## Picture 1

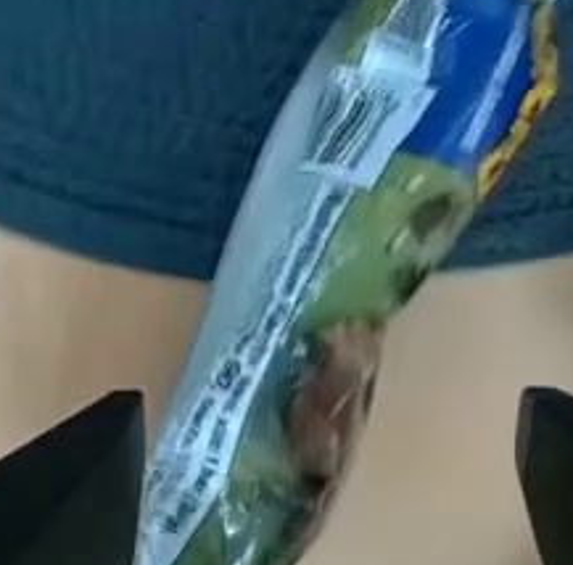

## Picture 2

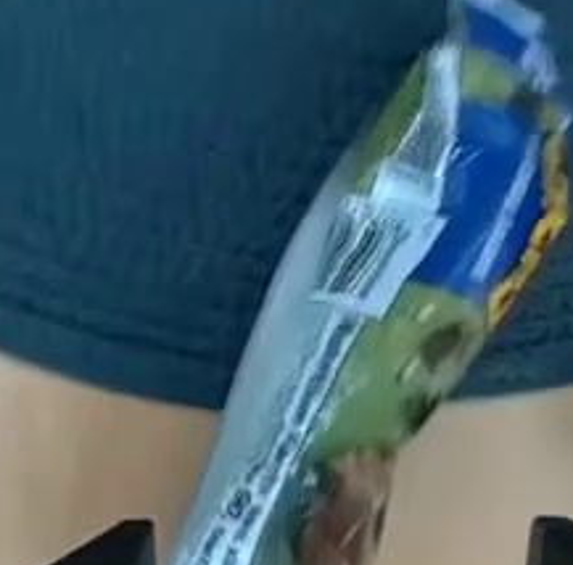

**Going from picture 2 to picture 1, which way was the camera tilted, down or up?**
down

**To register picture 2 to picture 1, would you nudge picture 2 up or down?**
up

